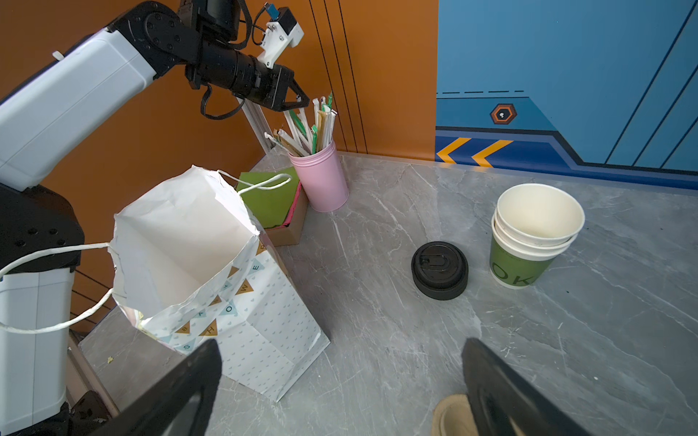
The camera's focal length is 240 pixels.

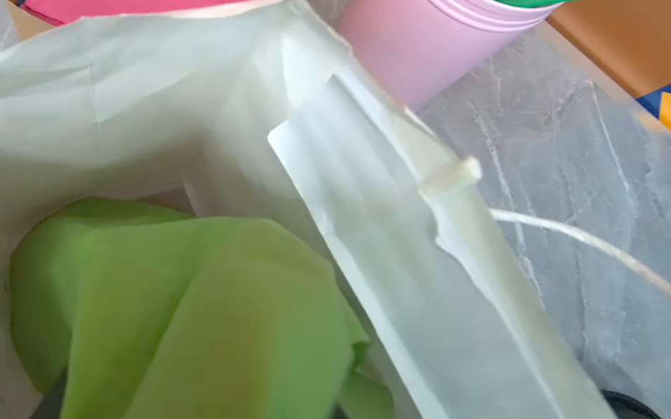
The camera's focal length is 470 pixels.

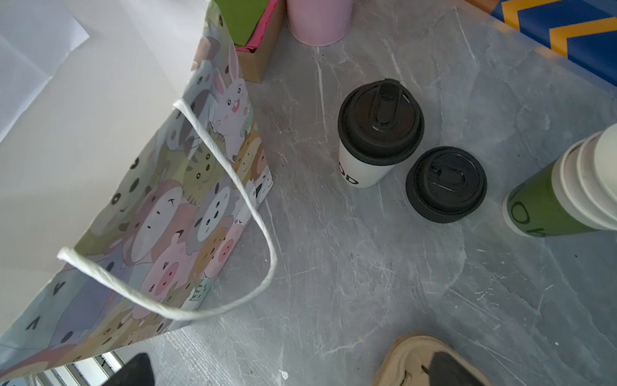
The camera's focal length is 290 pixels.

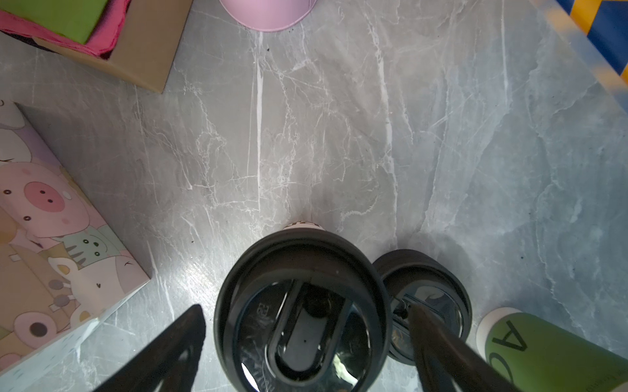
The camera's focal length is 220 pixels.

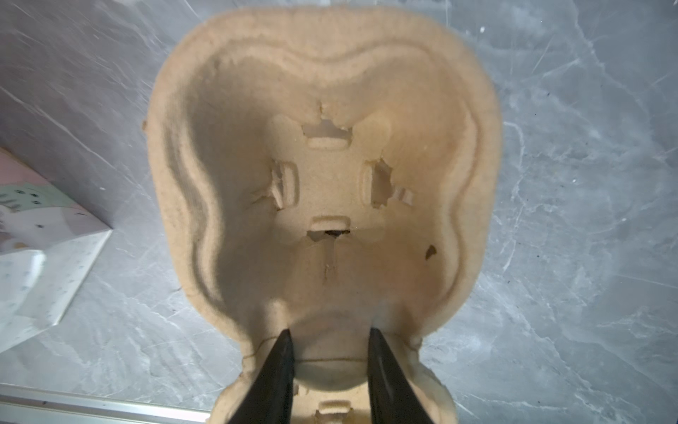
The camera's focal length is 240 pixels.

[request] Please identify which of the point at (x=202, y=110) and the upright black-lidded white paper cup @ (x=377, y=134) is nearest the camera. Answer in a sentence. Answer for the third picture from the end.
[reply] Of the two, the point at (x=202, y=110) and the upright black-lidded white paper cup @ (x=377, y=134), the one nearest the camera is the point at (x=202, y=110).
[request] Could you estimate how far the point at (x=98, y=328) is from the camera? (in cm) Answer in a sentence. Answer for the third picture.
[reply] The point at (x=98, y=328) lies at roughly 15.5 centimeters from the camera.
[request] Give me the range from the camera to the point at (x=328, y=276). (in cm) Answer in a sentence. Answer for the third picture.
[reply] From the lens, the point at (x=328, y=276) is about 36.6 centimeters away.
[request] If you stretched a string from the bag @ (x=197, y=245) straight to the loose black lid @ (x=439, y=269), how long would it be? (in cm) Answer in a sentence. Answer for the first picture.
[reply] The real-world distance between the bag @ (x=197, y=245) and the loose black lid @ (x=439, y=269) is approximately 39.8 centimeters.
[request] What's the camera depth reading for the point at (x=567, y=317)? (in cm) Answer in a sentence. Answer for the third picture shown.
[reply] The point at (x=567, y=317) sits 35.7 centimeters from the camera.
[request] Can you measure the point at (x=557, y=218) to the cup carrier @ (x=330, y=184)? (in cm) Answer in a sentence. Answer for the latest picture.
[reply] The distance from the point at (x=557, y=218) to the cup carrier @ (x=330, y=184) is 22.6 centimeters.
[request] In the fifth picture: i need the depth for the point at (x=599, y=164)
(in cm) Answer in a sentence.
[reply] Looking through the camera, the point at (x=599, y=164) is about 20.5 centimeters away.
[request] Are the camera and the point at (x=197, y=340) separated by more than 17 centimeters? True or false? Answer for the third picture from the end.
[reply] True.
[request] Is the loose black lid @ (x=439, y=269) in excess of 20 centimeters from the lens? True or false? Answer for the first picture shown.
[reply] True.
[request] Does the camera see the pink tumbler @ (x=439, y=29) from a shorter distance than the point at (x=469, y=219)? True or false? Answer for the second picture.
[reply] False.
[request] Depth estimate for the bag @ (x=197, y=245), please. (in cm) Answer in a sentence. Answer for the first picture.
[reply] The bag @ (x=197, y=245) has a depth from the camera of 40.5 centimeters.
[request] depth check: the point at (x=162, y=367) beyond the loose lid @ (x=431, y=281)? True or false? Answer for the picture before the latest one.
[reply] False.
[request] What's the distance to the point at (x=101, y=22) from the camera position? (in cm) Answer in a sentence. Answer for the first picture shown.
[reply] Relative to the camera, the point at (x=101, y=22) sits at a depth of 53.0 centimeters.
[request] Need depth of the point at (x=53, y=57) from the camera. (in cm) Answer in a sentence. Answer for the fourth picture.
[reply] The point at (x=53, y=57) sits 21.1 centimeters from the camera.
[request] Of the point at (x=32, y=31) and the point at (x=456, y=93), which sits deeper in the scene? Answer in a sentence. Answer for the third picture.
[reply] In terms of distance to the camera, between the point at (x=32, y=31) and the point at (x=456, y=93) the larger belongs to the point at (x=456, y=93).
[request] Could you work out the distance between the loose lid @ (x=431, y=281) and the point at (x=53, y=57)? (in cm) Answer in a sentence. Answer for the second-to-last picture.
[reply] A straight line from the loose lid @ (x=431, y=281) to the point at (x=53, y=57) would be 39.3 centimeters long.
